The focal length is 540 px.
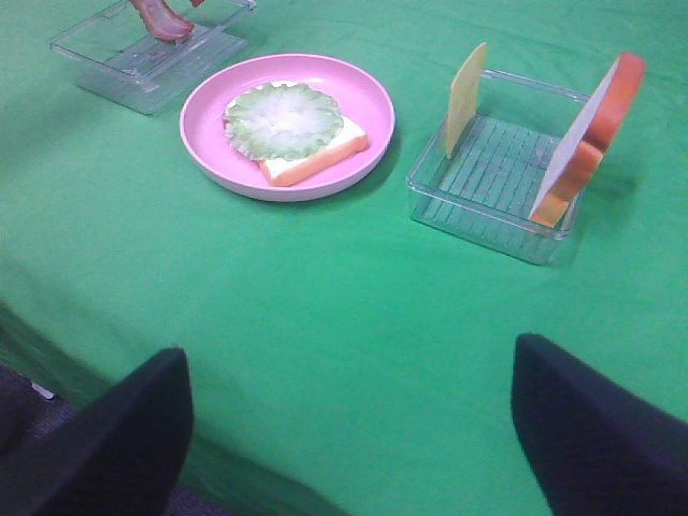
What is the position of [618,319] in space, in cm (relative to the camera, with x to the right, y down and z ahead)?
(20.6, 6.2, 40.6)

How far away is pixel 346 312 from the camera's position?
40.8 centimetres

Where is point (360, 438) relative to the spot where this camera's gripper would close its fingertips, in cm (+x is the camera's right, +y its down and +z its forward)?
(1.1, 9.8, 22.7)

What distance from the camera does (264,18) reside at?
2.266ft

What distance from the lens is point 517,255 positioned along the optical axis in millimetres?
443

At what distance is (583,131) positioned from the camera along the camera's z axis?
0.400 m

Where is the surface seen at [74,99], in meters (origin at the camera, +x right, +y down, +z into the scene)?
(-0.286, -0.147, 0.576)

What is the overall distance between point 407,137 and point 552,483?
1.523ft

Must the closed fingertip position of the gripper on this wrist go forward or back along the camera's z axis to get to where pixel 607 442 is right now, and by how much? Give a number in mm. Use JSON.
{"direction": "back", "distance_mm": 38}

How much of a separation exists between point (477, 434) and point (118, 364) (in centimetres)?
25.6

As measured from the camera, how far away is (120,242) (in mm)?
452

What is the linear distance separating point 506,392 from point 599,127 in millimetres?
196

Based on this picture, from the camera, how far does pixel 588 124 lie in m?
0.388

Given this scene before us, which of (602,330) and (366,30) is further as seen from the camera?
(366,30)

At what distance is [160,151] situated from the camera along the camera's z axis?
52.6 centimetres

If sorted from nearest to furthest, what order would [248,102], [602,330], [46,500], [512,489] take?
[46,500] < [512,489] < [602,330] < [248,102]

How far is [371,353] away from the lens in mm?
386

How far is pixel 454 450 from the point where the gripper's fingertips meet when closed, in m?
0.256

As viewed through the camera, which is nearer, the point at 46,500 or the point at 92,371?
the point at 46,500

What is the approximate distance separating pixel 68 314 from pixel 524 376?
0.391 meters

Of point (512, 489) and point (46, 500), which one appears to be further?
point (512, 489)

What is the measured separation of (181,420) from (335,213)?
1.211ft

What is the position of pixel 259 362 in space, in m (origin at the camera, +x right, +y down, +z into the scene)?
(-0.060, 0.089, 0.381)

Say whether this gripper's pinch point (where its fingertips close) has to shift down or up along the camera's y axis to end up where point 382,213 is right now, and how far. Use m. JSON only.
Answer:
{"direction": "up", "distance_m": 0.053}

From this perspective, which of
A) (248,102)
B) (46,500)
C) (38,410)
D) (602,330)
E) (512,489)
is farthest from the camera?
(38,410)

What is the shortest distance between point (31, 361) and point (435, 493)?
1.140ft

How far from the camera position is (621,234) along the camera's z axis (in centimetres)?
46.1
